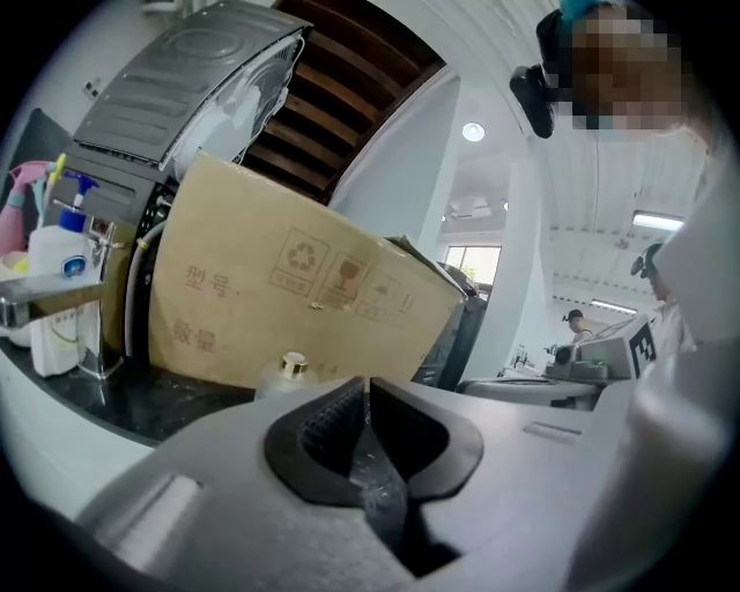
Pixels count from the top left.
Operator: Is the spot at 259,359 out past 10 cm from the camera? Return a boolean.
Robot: true
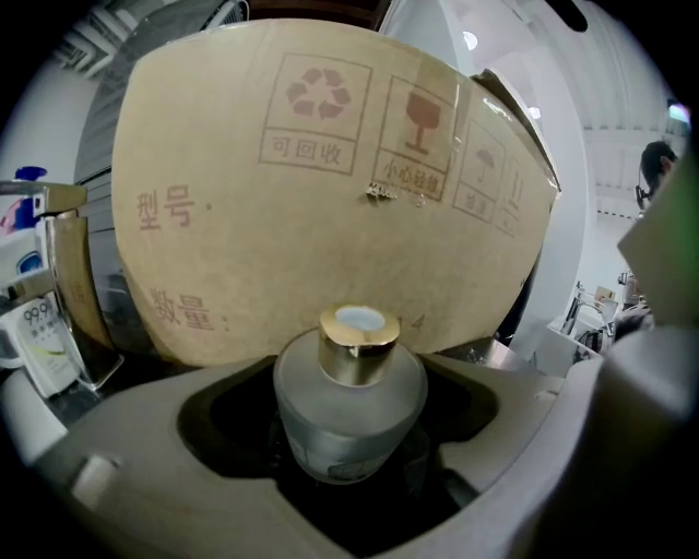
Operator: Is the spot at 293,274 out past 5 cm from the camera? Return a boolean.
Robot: true
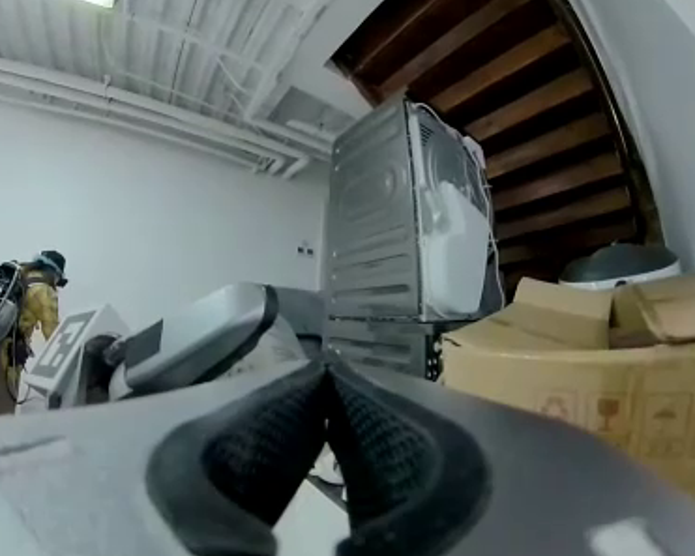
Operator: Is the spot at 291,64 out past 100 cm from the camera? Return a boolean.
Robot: true
